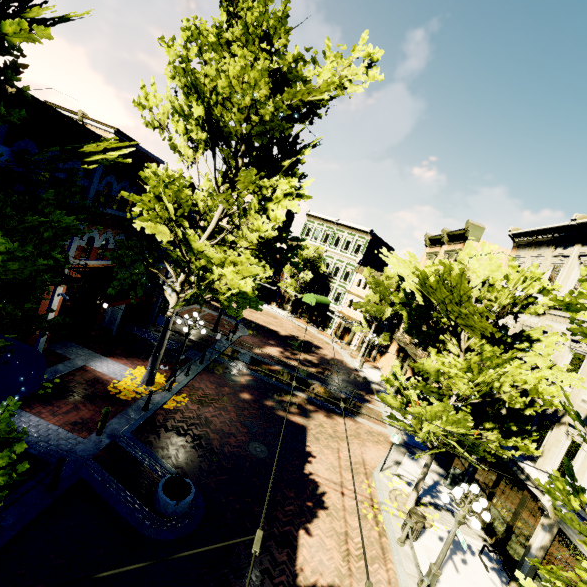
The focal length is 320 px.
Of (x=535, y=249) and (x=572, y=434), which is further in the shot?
(x=535, y=249)

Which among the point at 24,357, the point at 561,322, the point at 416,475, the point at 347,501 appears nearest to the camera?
the point at 24,357

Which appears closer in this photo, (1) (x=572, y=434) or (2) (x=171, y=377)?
(1) (x=572, y=434)

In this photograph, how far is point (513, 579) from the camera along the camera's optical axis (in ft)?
38.0

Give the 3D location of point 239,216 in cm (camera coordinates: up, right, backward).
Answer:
(279, -197, -1146)

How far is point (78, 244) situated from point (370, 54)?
1418 cm

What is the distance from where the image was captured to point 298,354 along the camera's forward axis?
1127 inches

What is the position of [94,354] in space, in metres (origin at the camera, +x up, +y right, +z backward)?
(-2.90, -9.53, -15.24)

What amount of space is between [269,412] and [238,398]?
178 cm

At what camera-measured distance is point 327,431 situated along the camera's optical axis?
17.4 m

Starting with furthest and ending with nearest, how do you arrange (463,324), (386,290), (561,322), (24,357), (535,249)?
(386,290), (535,249), (561,322), (463,324), (24,357)

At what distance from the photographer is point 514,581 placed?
11533 millimetres

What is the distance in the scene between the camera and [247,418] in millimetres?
15505

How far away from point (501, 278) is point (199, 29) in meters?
13.8

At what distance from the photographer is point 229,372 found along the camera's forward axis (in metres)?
19.6

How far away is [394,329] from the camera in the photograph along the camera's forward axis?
3590 centimetres

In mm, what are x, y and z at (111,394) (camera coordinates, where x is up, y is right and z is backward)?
(-4076, -7389, -12983)

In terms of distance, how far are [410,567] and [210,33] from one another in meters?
18.4

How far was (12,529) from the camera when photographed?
7.18 meters

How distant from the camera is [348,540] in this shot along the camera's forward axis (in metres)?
10.9

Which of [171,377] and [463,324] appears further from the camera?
[171,377]

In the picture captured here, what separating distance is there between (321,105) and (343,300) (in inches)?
1171

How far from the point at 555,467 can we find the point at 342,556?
8.52 m
